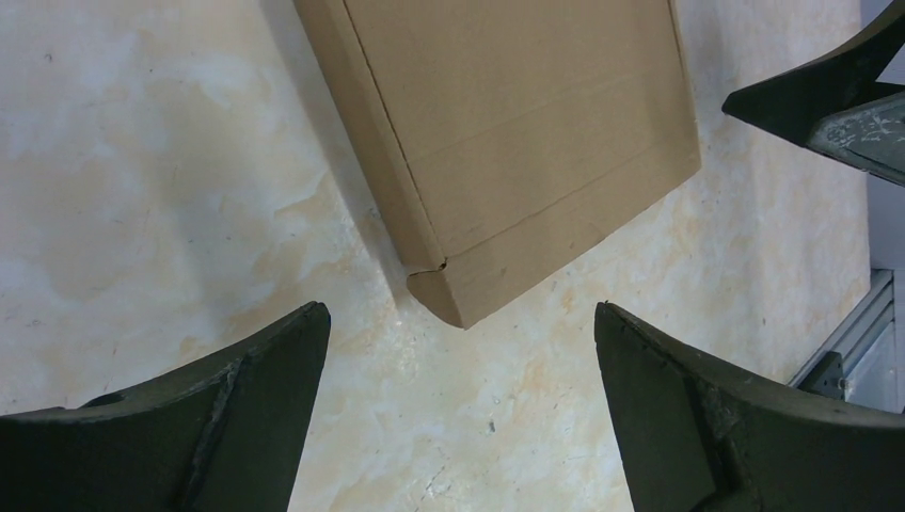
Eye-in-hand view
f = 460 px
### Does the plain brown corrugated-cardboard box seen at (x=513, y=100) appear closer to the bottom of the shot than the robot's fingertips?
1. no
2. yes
1.

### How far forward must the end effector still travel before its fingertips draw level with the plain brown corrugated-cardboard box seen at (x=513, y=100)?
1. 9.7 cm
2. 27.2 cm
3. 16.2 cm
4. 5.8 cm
1.

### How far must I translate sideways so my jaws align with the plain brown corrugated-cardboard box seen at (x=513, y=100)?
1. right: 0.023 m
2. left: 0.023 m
1.

